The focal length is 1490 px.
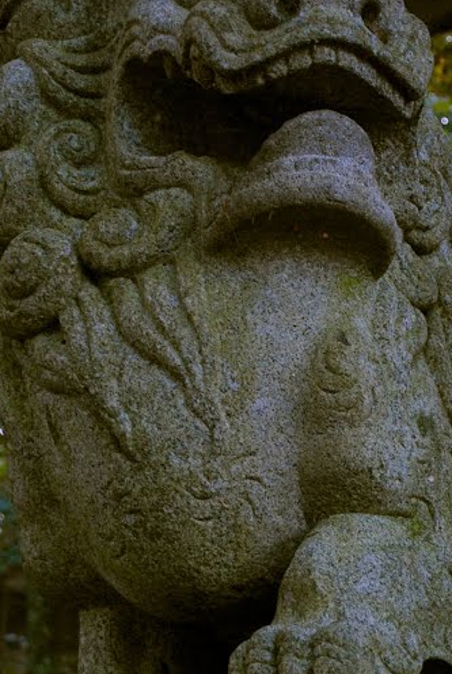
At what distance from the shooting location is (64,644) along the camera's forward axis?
1286cm

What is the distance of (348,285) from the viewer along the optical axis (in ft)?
9.31

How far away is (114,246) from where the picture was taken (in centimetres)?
283

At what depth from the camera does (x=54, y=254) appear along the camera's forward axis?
2.83 m

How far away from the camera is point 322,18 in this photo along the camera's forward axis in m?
2.80

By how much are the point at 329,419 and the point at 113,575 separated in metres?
0.50

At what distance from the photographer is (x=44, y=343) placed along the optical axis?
2.80 meters

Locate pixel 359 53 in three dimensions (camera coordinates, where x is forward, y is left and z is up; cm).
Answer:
(284, -25, 53)

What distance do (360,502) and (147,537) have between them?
0.39 metres

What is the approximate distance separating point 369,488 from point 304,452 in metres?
0.14

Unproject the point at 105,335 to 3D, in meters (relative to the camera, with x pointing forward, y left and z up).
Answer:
(2.75, 0.22, 0.00)

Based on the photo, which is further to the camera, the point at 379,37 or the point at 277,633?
the point at 379,37

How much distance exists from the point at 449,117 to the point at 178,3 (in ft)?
25.3

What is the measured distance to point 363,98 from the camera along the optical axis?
2.94m

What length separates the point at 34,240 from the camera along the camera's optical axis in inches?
112

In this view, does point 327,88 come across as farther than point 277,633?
Yes

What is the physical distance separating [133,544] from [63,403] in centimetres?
30

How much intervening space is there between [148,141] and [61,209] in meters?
0.22

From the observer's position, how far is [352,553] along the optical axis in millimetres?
2551

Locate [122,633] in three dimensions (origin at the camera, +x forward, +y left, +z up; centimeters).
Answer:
(293, 20, -59)
